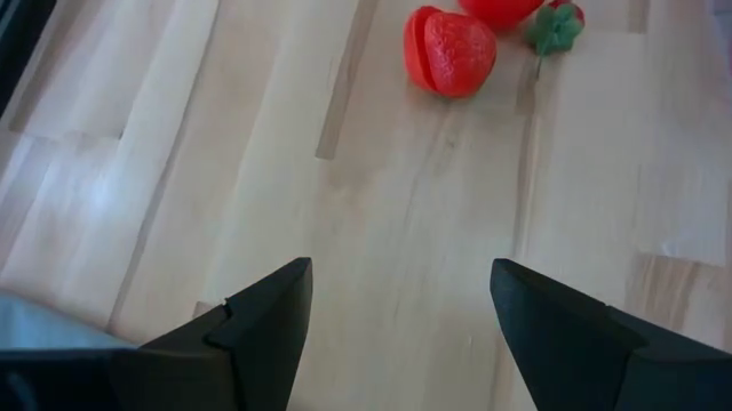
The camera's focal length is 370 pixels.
> How much deeper does the spot at <245, 53> sit in the image than the spot at <687, 212> (cm)?
About 5.8 cm
> How much deeper does the spot at <240, 288> sit in the image than the spot at <500, 311> (cm)?
About 10.8 cm
> How much deeper does the spot at <630, 22> sit in the image than the spot at <279, 319> (cm)?
About 14.0 cm
